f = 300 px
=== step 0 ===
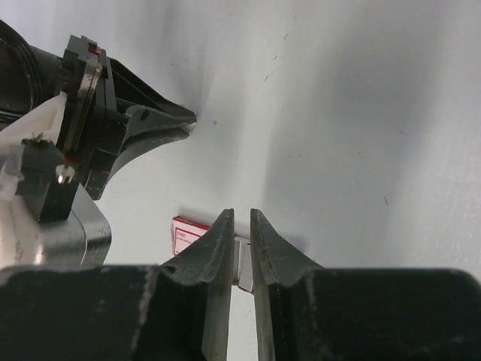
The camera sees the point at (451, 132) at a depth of 15.7 centimetres.
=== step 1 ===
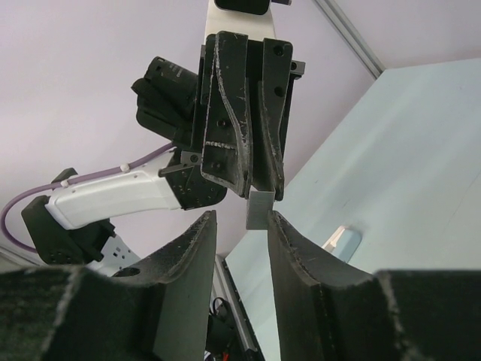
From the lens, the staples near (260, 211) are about 15.1 centimetres away.
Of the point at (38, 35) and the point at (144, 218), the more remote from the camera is the point at (144, 218).
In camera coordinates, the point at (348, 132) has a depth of 78.6 centimetres.
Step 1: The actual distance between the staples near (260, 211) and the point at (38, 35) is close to 73.2 centimetres.
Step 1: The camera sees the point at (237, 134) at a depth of 17.2 centimetres.
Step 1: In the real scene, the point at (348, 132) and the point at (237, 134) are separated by 68.6 centimetres, point to point.
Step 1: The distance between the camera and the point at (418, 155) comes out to 54.6 centimetres.
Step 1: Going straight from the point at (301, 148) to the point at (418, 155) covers 32.6 centimetres.
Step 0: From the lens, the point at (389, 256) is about 17.7 centimetres away.
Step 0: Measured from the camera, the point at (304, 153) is 20.5 centimetres away.
